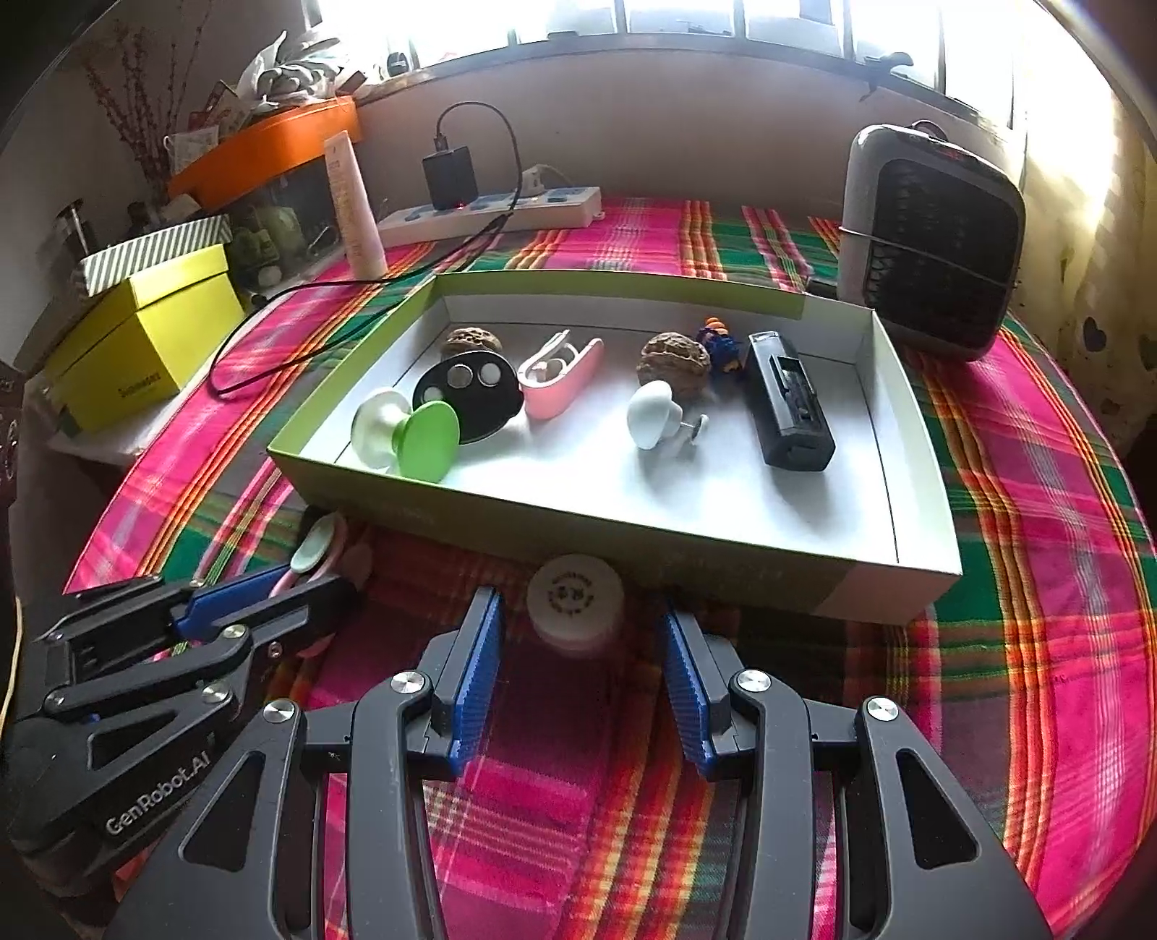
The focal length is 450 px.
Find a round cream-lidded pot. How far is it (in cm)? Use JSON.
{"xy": [575, 604], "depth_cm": 11.5}
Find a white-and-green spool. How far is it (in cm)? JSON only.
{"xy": [409, 434], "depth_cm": 14.6}
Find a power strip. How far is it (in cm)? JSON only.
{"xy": [492, 207], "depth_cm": 37.2}
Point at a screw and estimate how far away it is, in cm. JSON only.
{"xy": [655, 416], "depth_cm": 15.5}
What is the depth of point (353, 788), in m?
0.049
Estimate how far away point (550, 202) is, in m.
0.354
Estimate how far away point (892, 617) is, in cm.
10.9
